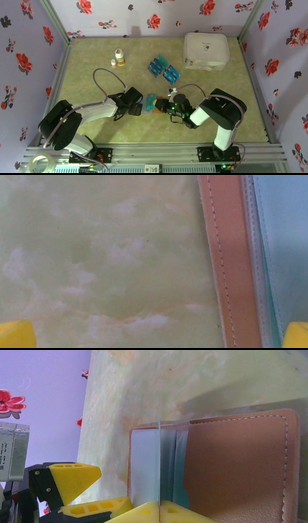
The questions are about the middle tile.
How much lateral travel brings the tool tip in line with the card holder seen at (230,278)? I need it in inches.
1.1 inches to the right.

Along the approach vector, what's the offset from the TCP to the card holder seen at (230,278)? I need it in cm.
Approx. 1.3 centimeters.

